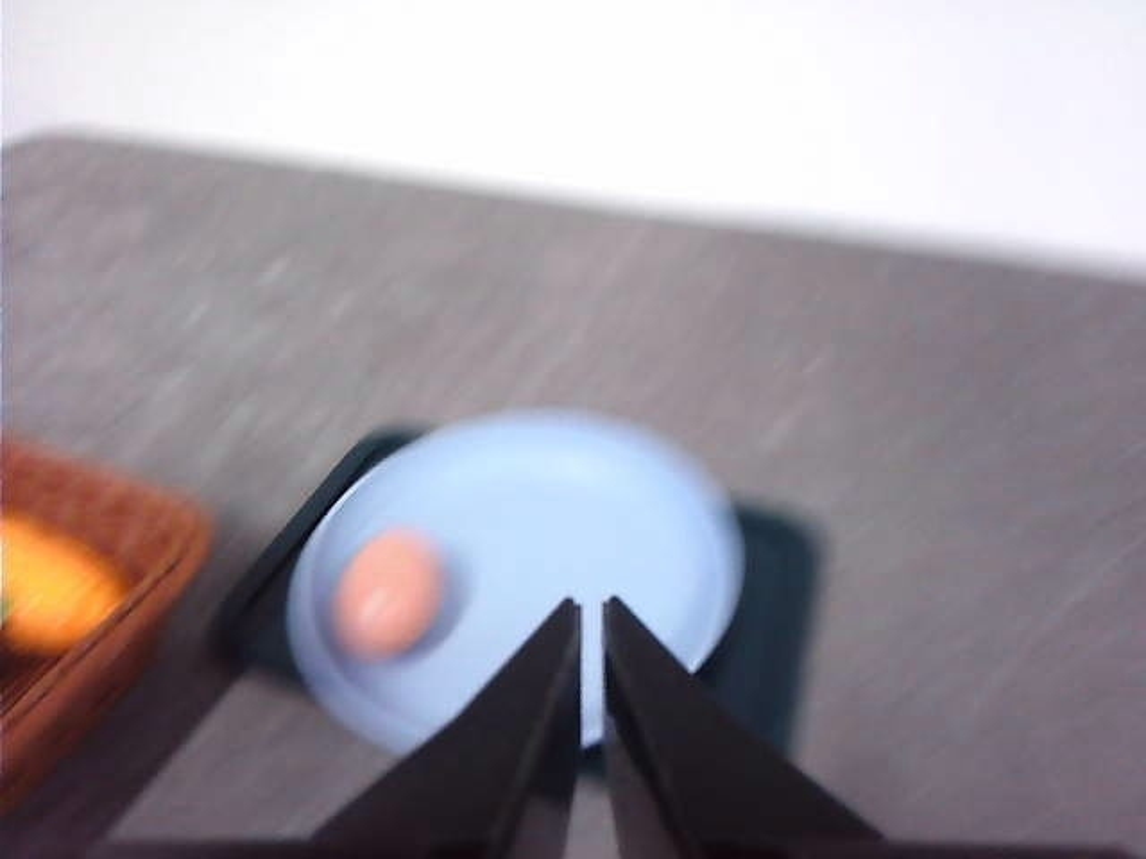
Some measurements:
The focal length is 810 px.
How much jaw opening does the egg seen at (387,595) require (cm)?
5 cm
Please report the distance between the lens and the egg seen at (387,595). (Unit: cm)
34 cm
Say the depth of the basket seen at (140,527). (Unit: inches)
14 in
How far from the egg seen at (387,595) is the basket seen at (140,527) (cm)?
12 cm
